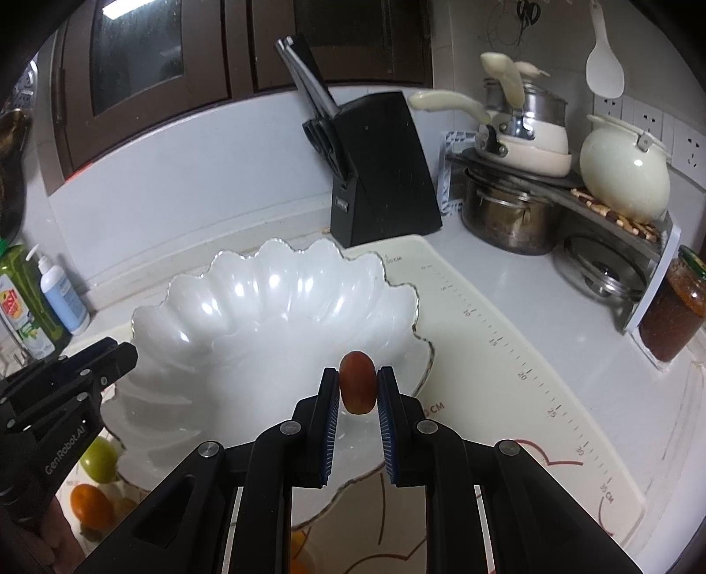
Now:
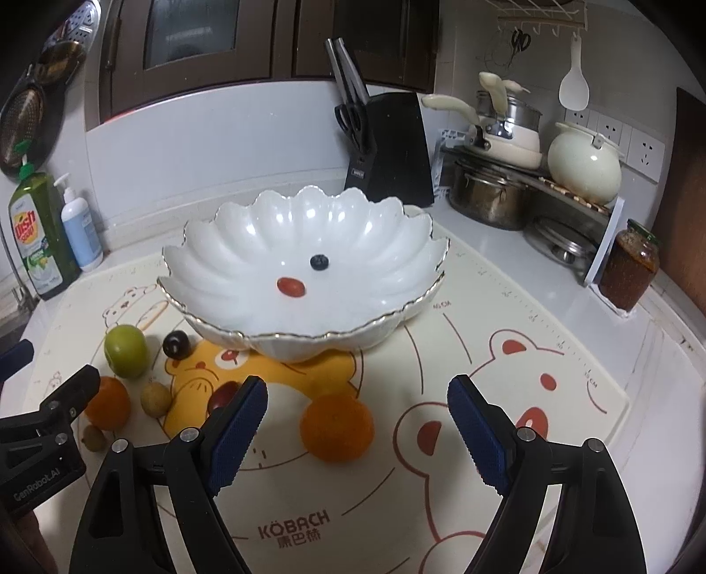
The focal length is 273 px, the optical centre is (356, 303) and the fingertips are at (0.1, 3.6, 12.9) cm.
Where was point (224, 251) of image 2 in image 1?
[180, 339]
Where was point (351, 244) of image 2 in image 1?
[323, 320]
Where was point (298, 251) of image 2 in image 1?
[265, 330]
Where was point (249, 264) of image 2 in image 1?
[211, 352]
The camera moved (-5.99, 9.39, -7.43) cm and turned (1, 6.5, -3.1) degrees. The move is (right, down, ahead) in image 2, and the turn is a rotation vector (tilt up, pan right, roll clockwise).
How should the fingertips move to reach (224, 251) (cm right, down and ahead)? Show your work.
Match in image 1: (180, 339)
Lens distortion: too large to triangulate
Depth ≈ 30.3 cm
Right of the camera ≈ -16.3 cm
Down from the camera ≈ -6.4 cm
Offset = (right, down, depth) - fingertips = (-16.3, -6.4, 30.3) - (0.1, 3.6, 12.9) = (-16.4, -10.0, 17.4) cm
Between the fingers? no
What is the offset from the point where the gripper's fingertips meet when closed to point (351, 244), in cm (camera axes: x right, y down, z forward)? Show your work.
Match in image 1: (323, 320)
Lens distortion: small
Without the rotation = (323, 320) rotated by (-1, -6.5, 3.1) degrees = (290, 322)
Shift in y = 322 - 244 = 78 px
Pixels from centre = 322 - 303 = 19 px
Depth = (focal length · move down - pixels from centre · move ahead) / shift = (273 · 9.39 - 19 · (-7.43)) / 78 = (2563.47 - (-141.17)) / 78 = 2704.64 / 78 = 34.7 cm
Right of the camera ≈ -0.6 cm
Down from the camera ≈ -7.7 cm
Offset = (right, down, depth) - fingertips = (-0.6, -7.7, 34.7) - (0.1, 3.6, 12.9) = (-0.7, -11.3, 21.8) cm
Between the fingers? no
